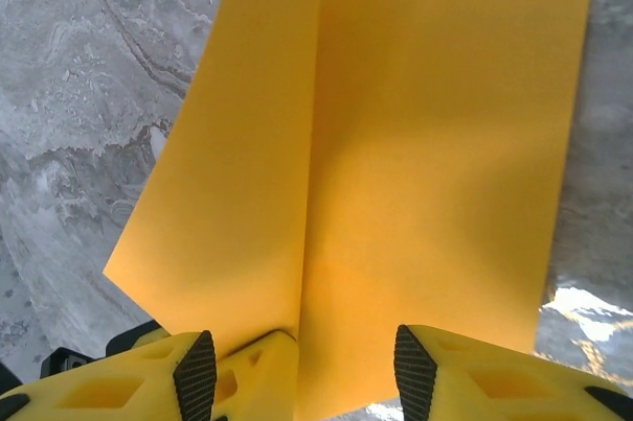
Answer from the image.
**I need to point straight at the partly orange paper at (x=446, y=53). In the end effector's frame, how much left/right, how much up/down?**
35 mm right, then 60 mm up

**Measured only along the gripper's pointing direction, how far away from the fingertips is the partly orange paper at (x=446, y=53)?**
~37 mm

